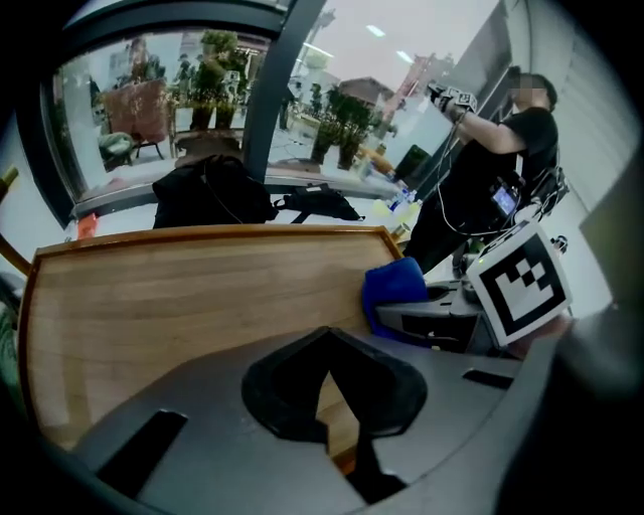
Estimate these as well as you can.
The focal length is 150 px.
blue cloth pixel	column 392, row 287
pixel column 195, row 162 distance from lens	34cm.
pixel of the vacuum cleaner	Not found.
sensor-to-pixel column 197, row 341 distance	10cm.
